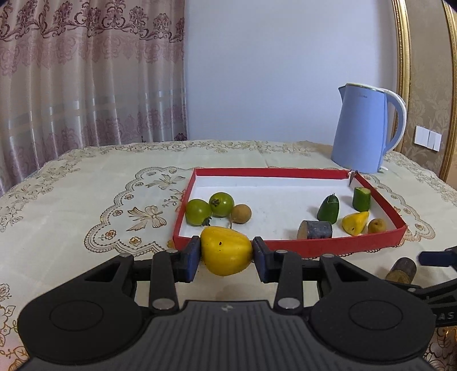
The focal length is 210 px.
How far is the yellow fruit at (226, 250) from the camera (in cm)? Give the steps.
True size ≈ 3.2 cm
Endpoints: (225, 227), (228, 275)
Size in pixels = √((228 − 225)² + (275 − 227)²) = 48 px
Depth = focal length × true size ÷ size in pixels = 210 × 3.2 ÷ 48 = 14.0 cm
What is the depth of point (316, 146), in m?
0.661
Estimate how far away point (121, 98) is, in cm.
89.1
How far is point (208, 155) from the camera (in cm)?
55.1
